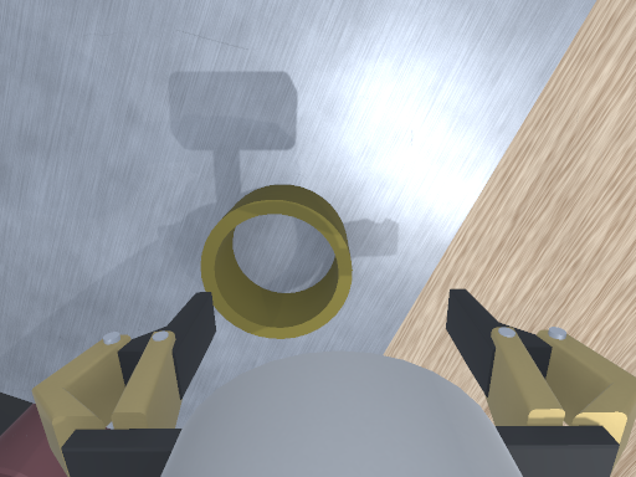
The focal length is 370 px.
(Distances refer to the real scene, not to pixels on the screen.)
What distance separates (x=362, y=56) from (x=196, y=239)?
0.168 meters

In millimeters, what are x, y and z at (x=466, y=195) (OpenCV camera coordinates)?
(103, -30, 255)

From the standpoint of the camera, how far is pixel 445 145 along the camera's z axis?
9.63 inches

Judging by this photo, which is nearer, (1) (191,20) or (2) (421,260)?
(1) (191,20)

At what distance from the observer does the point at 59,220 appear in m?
0.265

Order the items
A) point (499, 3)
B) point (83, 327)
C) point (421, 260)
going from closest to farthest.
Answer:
point (499, 3) → point (421, 260) → point (83, 327)

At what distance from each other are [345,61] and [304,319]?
166 millimetres

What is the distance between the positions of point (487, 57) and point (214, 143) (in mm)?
182

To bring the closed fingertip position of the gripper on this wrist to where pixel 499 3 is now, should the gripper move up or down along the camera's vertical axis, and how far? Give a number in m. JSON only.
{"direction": "up", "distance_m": 0.169}

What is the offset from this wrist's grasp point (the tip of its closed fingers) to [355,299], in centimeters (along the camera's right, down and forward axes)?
(2.4, 1.8, 13.5)

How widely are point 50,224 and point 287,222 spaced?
6.80 inches

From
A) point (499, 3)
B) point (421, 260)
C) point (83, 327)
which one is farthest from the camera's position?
point (83, 327)

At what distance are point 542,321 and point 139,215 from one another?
0.317m

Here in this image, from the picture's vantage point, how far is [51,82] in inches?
9.26

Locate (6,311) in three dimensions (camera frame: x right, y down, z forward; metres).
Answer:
(-0.247, 0.058, 0.291)

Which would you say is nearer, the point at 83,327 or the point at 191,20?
the point at 191,20

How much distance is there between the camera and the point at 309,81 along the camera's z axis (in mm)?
233

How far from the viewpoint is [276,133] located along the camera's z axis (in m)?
0.244

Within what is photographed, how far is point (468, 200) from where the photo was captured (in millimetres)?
256

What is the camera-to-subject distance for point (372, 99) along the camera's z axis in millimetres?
236

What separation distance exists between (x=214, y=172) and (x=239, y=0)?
10.5 centimetres

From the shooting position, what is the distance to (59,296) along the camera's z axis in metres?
0.286

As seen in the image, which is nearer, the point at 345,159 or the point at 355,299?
the point at 345,159

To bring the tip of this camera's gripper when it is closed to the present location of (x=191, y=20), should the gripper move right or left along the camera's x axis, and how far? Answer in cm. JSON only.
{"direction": "left", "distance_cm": 8.2}

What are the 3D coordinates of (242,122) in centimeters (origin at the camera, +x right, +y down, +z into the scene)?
(-5.0, -7.7, 24.1)

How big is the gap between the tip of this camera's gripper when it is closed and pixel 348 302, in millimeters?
139

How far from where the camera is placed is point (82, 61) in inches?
9.09
